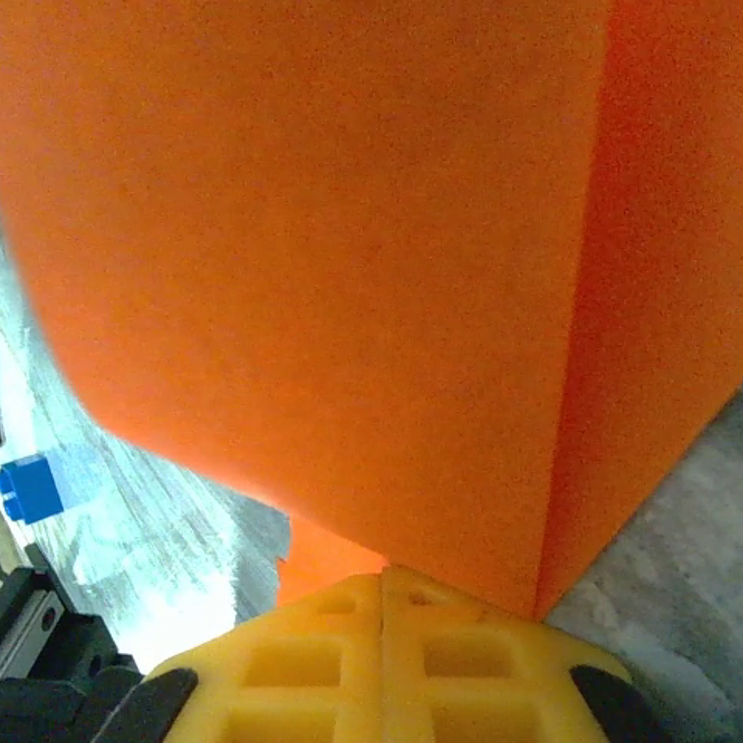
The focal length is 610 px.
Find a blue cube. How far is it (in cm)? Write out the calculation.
Pixel: (31, 485)
Edges: (17, 459), (38, 521)
Apparent span = √((38 − 17)² + (521 − 459)²) = 65 px
Real span ≈ 3.6 cm
Depth = focal length × real span / apparent span = 610 × 3.6 / 65 = 33.8 cm
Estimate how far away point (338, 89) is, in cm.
7.0
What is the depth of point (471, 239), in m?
0.06
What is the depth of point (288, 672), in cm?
7.2
